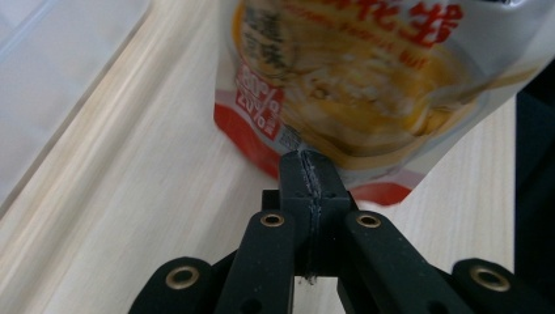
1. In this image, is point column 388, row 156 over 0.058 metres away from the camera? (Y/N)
Y
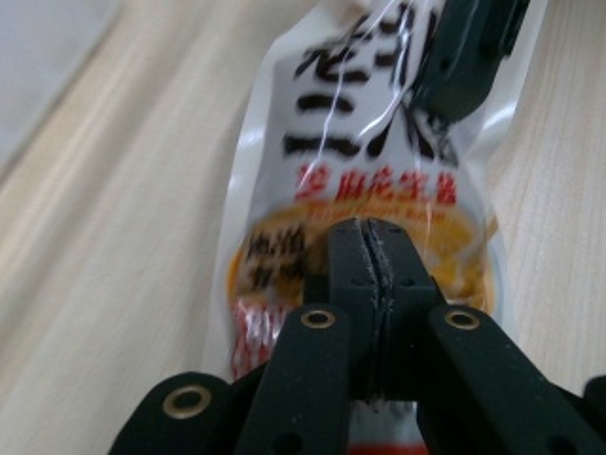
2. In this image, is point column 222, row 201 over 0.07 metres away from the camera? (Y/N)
Y
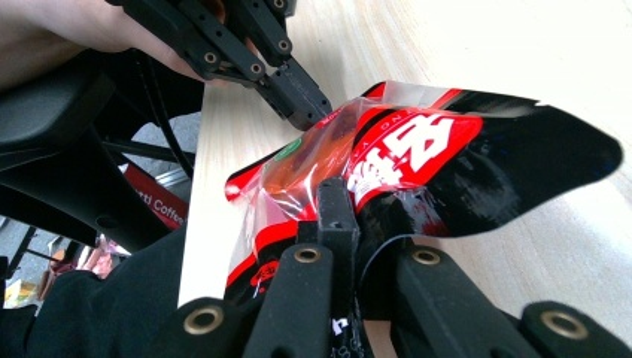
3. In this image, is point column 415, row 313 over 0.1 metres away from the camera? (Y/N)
N
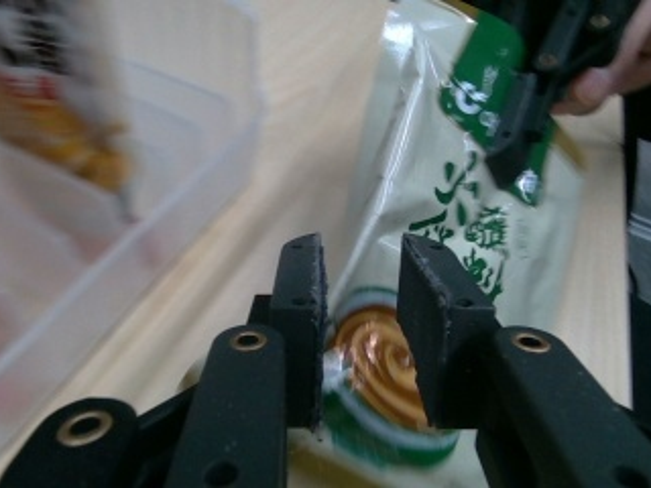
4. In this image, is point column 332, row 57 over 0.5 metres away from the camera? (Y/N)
N
